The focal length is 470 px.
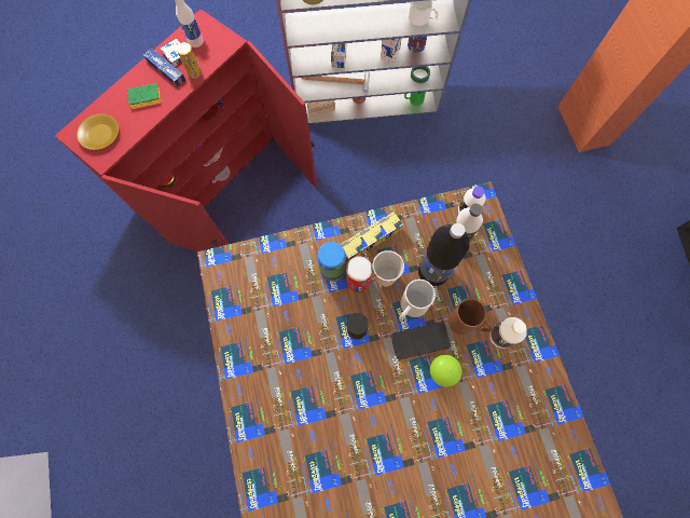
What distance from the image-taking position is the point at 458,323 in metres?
1.178

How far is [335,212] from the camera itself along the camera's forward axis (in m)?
2.384

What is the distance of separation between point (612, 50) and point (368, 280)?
1701mm

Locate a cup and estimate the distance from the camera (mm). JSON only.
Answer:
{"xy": [387, 268], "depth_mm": 1315}

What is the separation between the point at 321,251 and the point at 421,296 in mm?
307

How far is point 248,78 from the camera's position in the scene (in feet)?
6.936

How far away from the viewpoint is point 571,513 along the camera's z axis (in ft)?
3.686

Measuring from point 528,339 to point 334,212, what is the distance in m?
1.333

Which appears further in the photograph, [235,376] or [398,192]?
[398,192]

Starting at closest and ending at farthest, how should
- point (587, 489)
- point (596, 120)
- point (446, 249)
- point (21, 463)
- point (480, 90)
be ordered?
point (446, 249) < point (587, 489) < point (21, 463) < point (596, 120) < point (480, 90)

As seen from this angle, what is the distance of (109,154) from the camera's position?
5.629 feet

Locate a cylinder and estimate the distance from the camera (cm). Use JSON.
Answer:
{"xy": [357, 326], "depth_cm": 118.6}

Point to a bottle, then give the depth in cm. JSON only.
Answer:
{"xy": [472, 198], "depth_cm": 126.8}

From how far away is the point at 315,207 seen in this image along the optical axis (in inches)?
94.20

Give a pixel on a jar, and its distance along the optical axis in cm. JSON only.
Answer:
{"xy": [332, 261], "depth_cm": 118.7}

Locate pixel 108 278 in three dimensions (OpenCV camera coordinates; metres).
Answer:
(-1.149, 0.097, 2.285)

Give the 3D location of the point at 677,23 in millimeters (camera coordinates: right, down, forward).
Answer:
(1211, -857, 1712)

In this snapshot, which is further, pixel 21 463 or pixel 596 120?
pixel 596 120

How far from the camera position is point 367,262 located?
3.927 ft

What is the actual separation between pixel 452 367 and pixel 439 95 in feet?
5.673

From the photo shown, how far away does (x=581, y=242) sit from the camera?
7.612 feet
